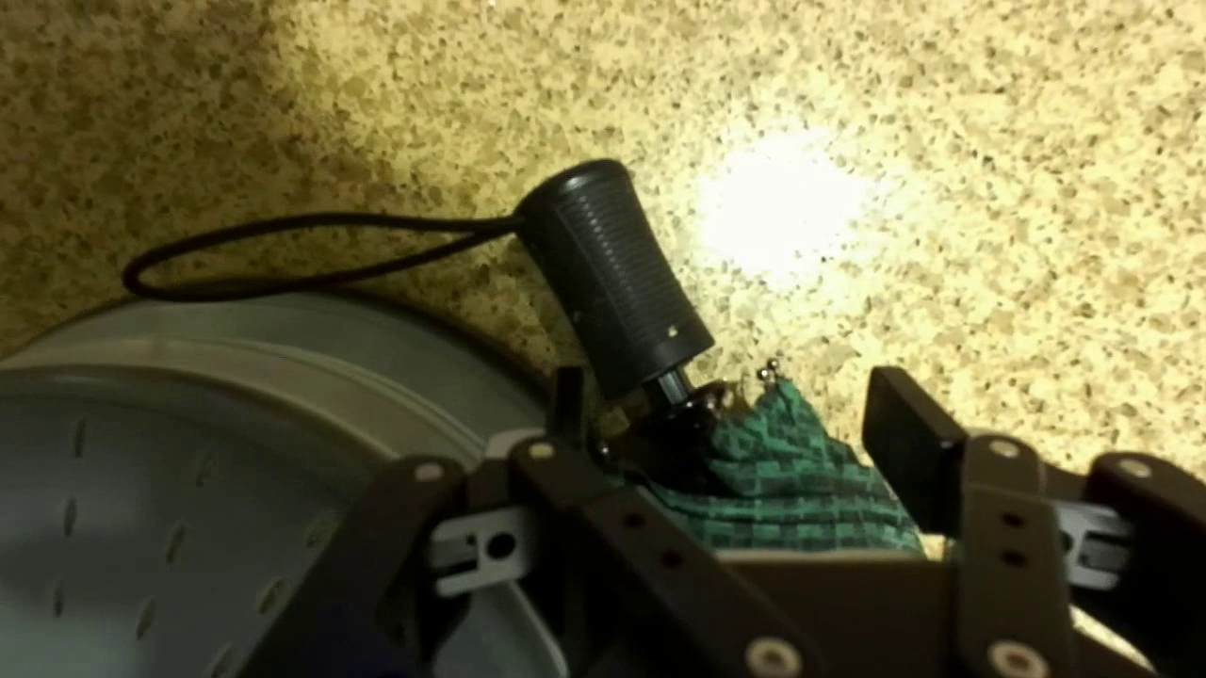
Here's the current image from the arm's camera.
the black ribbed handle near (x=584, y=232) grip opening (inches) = 1.1
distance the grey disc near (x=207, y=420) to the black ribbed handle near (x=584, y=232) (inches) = 3.5
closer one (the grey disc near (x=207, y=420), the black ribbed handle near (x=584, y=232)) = grey disc
